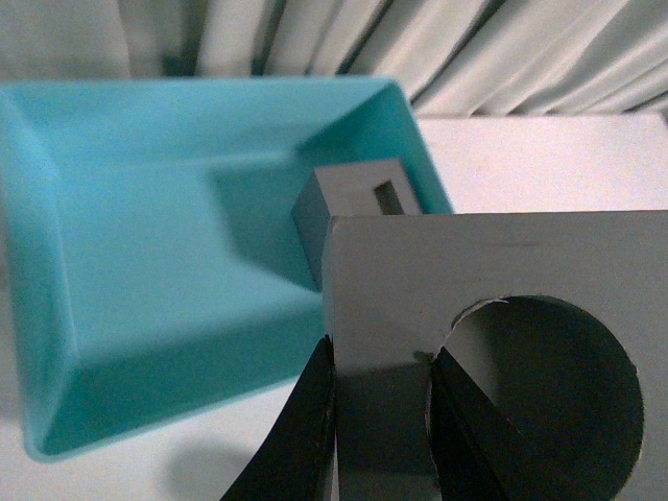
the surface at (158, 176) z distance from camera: 38.7 centimetres
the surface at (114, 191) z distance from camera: 36.6 centimetres
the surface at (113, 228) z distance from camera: 35.4 centimetres
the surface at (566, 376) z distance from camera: 10.7 centimetres
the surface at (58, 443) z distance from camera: 22.9 centimetres
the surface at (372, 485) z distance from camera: 8.6 centimetres
